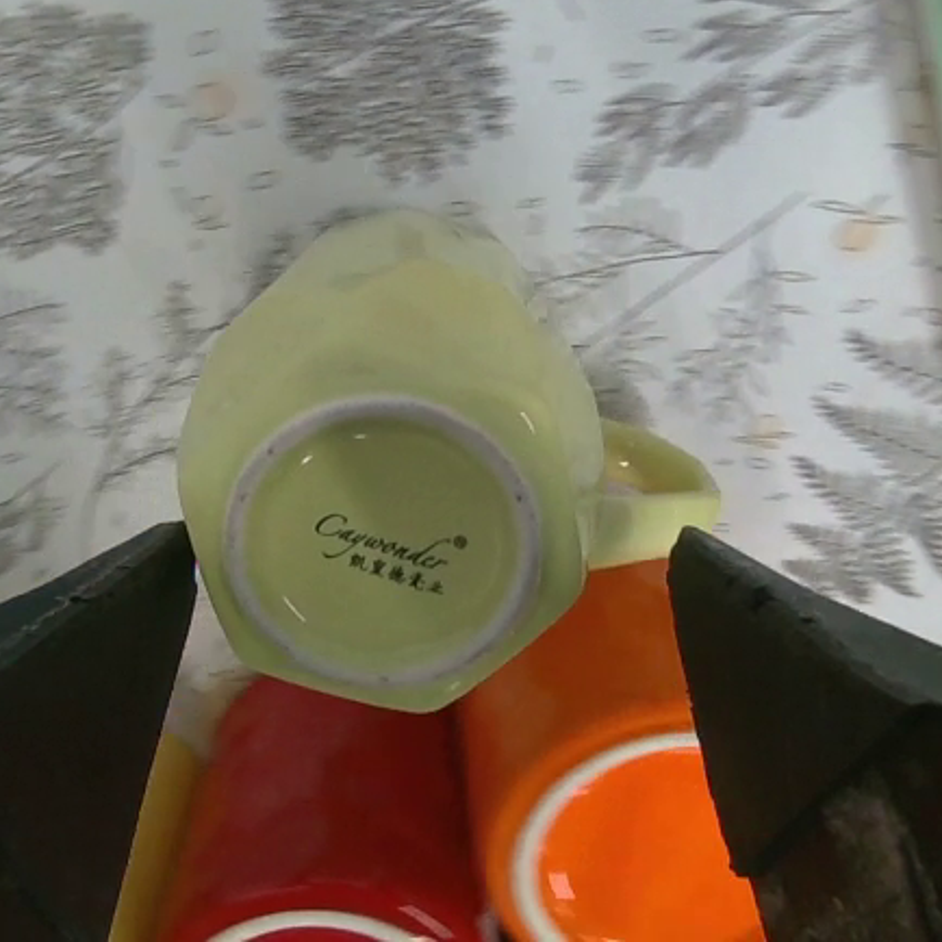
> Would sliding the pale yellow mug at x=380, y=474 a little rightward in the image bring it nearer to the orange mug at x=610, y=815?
yes
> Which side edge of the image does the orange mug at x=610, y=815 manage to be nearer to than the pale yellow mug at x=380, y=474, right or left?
right
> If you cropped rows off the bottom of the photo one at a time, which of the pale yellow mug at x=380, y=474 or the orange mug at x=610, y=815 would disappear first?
the orange mug
